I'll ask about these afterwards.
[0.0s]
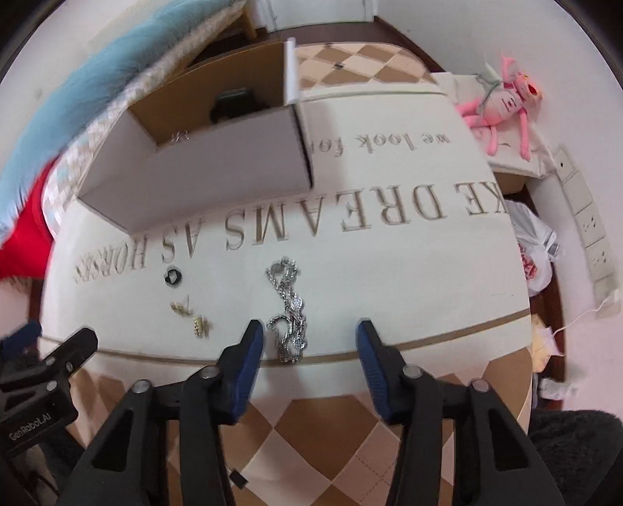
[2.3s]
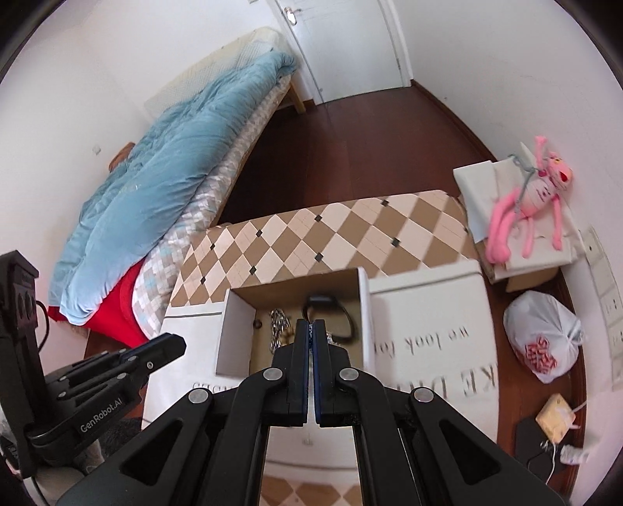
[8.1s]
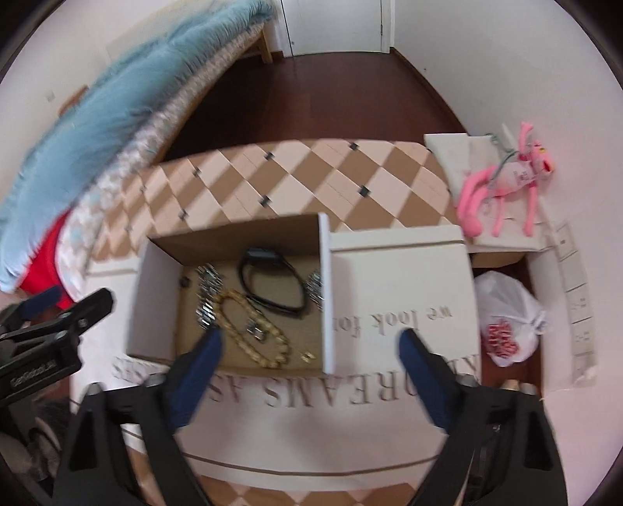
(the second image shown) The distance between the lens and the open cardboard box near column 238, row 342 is 30.3 cm.
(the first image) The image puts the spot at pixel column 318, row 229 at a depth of 15.0 cm.
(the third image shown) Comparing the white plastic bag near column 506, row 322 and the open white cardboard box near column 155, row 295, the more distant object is the white plastic bag.
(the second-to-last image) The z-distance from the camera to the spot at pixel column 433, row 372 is 23.0 cm.
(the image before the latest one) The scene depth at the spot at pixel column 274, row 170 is 145.0 cm.
